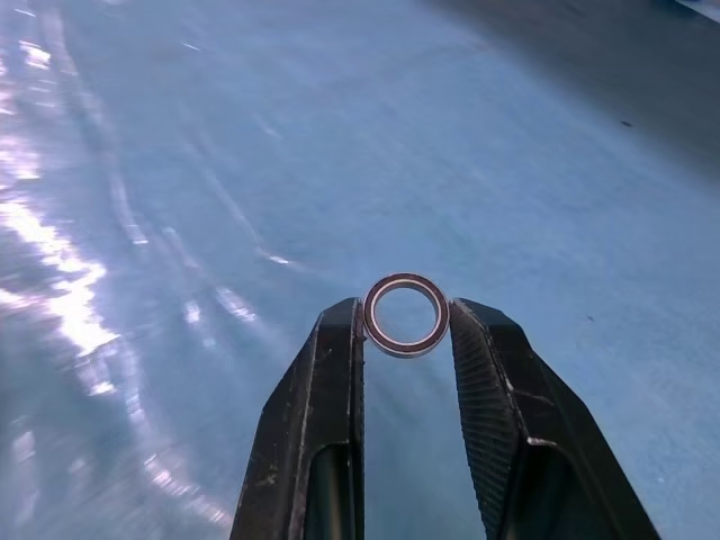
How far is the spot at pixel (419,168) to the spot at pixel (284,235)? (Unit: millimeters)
74

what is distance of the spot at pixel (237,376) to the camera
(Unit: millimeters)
139

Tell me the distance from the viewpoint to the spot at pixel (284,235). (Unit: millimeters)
175

